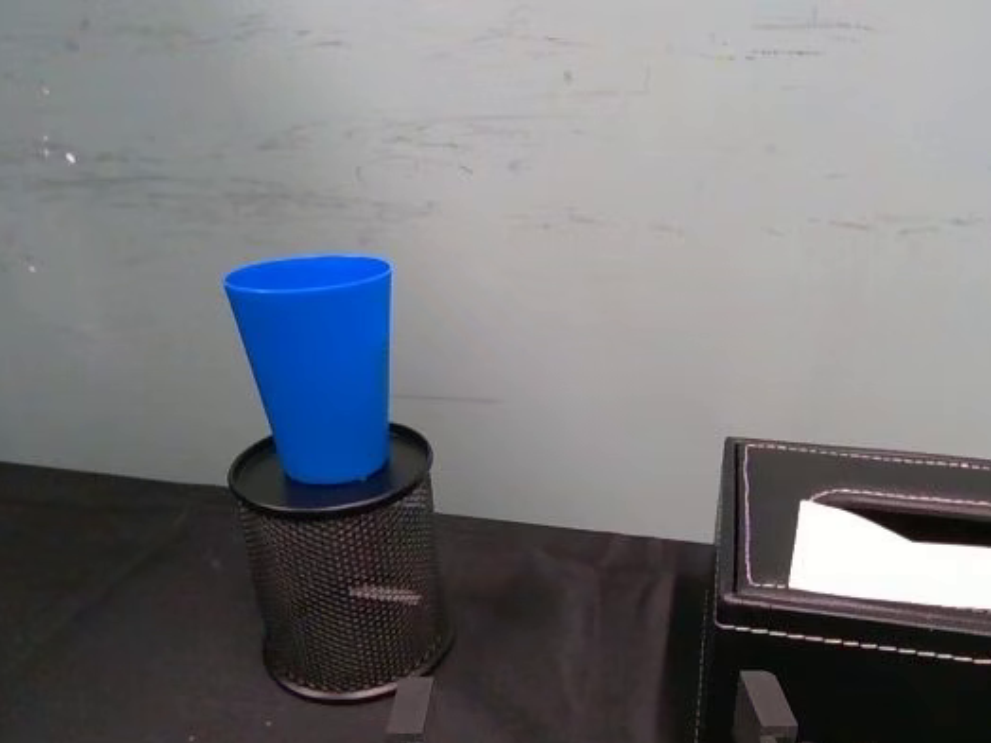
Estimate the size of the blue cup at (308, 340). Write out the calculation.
True span ≈ 9.3 cm
Opposite edges: (308, 258), (308, 483)
Span in the image = 483 - 258 = 225 px
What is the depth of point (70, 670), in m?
0.338
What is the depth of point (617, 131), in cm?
62.4
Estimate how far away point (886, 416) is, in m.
0.686
